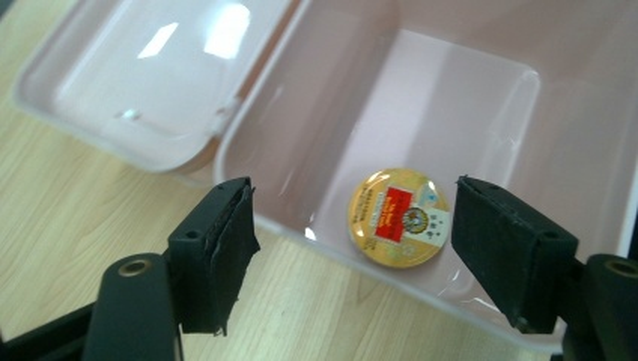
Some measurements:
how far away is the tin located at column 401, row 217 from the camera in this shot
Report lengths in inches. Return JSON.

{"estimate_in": 8.7}

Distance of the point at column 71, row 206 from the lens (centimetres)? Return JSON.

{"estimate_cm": 29.0}

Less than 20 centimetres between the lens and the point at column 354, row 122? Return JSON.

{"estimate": false}

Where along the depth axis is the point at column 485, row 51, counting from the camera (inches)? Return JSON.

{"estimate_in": 11.0}

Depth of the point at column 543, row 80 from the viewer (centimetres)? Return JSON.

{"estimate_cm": 26.6}

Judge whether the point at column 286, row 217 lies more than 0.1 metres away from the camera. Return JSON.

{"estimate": true}

